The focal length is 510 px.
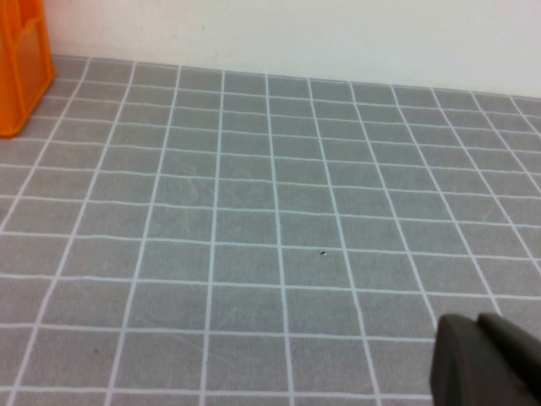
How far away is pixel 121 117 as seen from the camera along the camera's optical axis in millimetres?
468

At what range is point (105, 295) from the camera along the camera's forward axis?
316 mm

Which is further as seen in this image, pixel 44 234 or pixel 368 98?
pixel 368 98

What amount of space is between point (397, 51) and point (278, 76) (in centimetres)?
13.1

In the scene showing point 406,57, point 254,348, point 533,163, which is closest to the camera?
point 254,348

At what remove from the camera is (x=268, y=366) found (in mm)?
292

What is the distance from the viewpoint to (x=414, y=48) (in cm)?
55.8

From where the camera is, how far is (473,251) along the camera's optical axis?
0.39 meters

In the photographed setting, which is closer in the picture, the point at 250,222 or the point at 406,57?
the point at 250,222

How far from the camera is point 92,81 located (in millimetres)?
510

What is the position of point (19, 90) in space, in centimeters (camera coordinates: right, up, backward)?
(-20.4, 10.1, -42.5)

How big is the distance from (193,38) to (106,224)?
26.6cm

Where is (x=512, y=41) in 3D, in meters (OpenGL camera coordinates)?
(0.262, 0.186, -0.556)

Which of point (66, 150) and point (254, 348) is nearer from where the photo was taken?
point (254, 348)

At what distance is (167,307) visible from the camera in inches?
12.37

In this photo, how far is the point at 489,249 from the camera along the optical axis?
39.0 centimetres

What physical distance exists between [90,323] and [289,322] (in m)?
0.12

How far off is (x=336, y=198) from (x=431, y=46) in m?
0.25

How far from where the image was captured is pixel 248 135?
47.1 centimetres

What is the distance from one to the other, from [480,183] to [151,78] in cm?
33.5

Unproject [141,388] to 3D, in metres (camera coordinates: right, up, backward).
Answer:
(-0.067, -0.092, -0.273)

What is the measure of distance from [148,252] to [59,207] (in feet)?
0.26

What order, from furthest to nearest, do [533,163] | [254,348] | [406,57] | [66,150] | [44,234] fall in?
[406,57]
[533,163]
[66,150]
[44,234]
[254,348]
